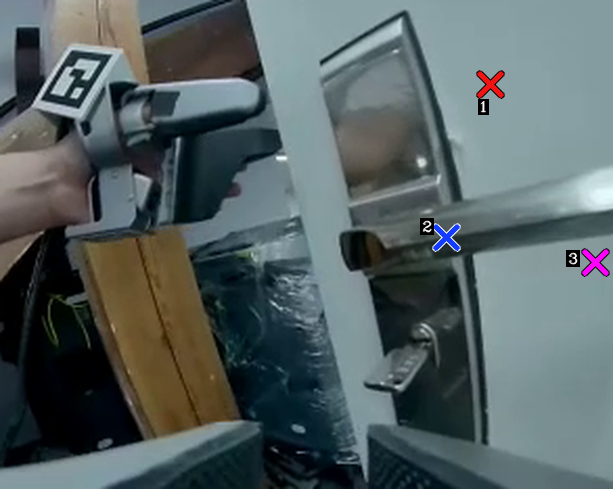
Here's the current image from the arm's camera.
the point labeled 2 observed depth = 114 millimeters
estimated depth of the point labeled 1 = 143 millimeters
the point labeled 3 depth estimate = 125 millimeters
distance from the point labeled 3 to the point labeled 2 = 92 millimeters
